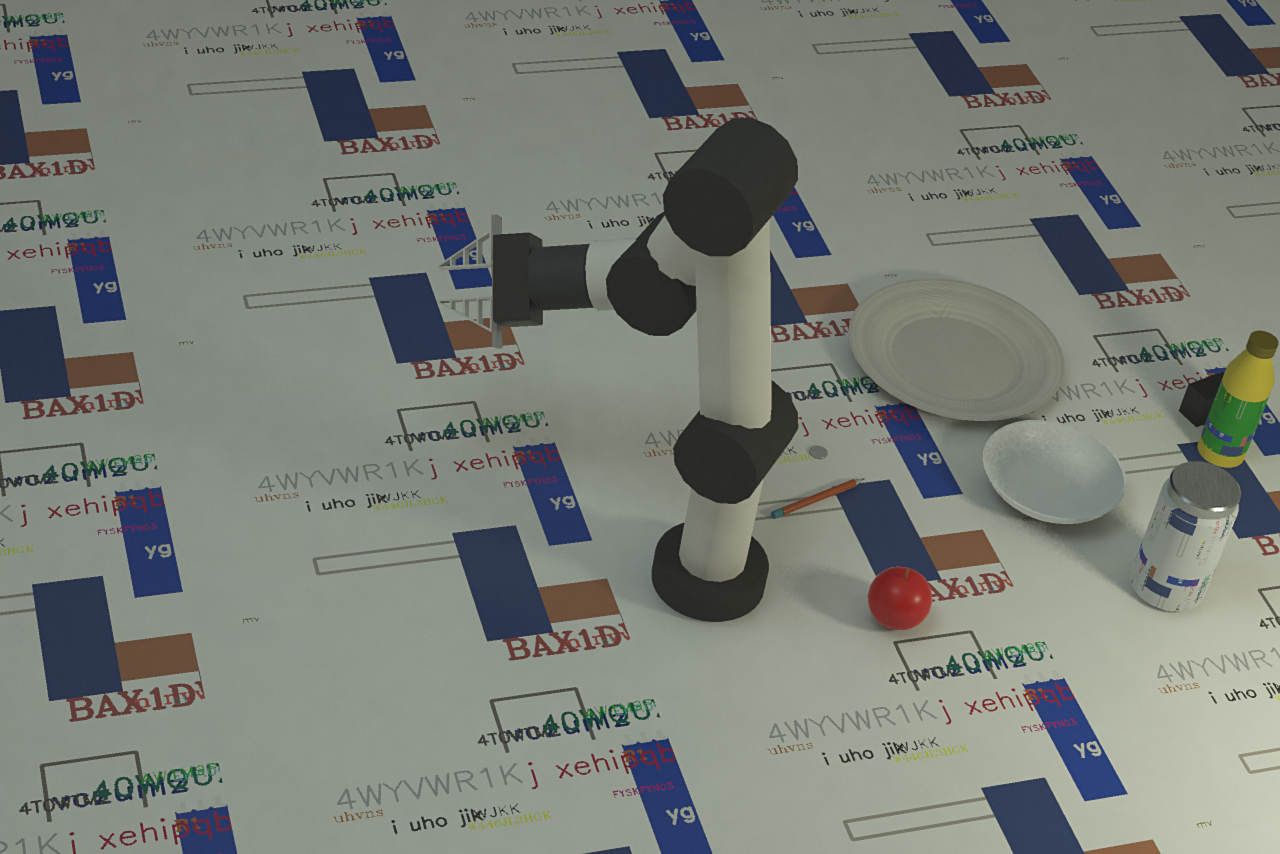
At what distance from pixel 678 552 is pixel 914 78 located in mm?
972

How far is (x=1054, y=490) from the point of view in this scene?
2422mm

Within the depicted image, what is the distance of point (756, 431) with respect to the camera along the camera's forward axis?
82.69 inches

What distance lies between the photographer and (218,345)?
2.440m

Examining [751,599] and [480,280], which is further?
[480,280]

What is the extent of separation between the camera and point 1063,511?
94.49 inches

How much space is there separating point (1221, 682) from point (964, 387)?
449 millimetres

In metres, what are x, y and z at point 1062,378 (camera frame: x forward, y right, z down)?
(2.536, 0.456, -0.052)

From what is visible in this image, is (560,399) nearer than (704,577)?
No

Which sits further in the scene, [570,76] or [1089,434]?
[570,76]

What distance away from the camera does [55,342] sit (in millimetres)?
2413

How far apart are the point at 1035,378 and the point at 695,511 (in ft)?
1.763

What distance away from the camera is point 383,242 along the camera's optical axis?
2600 millimetres

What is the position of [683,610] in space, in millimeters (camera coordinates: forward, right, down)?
(2224, 41, 174)

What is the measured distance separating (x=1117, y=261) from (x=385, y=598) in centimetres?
102.1

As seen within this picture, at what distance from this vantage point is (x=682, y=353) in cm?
252.0

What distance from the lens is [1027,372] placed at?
255.3cm

